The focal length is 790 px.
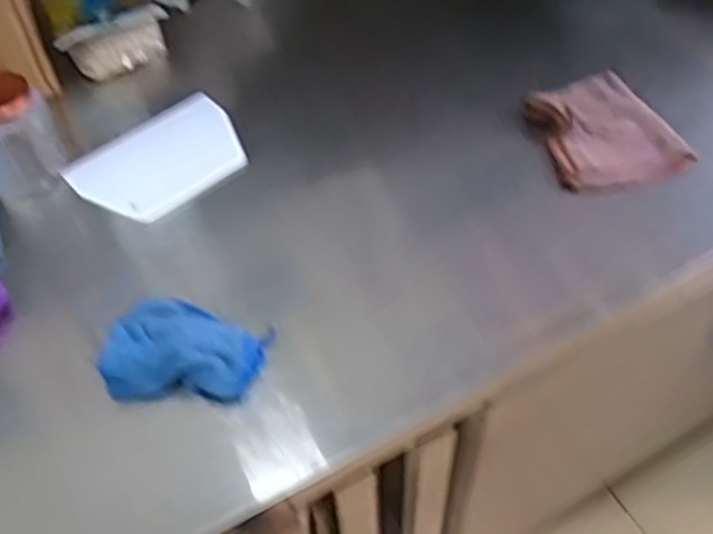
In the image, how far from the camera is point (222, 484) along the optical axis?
1.427m

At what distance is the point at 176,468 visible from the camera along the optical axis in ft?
4.539

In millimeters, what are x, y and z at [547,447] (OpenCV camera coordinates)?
(365, 346, 1523)

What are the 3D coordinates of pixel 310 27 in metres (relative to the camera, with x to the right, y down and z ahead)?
(-0.067, -0.351, 1.152)

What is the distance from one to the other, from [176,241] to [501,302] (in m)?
0.637

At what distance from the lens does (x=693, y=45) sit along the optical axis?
1.100m

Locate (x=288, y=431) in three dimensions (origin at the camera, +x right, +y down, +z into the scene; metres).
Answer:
(-0.134, 0.325, 1.558)

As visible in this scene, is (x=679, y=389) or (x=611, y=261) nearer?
(x=611, y=261)

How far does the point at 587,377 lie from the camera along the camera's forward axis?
157.8cm

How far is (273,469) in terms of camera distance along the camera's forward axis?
1.554m

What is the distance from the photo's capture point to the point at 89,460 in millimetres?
1337

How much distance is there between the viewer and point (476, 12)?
1.324 metres

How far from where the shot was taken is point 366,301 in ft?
4.955

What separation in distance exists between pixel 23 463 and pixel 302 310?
1.781 feet

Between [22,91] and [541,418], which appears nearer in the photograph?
[22,91]

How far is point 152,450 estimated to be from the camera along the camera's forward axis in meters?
1.370

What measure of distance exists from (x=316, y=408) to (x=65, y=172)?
2.707 feet

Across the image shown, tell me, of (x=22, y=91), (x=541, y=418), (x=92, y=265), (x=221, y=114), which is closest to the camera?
(x=22, y=91)

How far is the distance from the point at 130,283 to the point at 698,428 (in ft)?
3.726

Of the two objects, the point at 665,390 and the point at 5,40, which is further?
the point at 665,390

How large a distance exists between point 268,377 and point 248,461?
168mm

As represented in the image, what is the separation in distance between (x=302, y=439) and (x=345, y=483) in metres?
0.830

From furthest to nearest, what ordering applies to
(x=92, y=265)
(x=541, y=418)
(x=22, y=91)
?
(x=541, y=418)
(x=92, y=265)
(x=22, y=91)
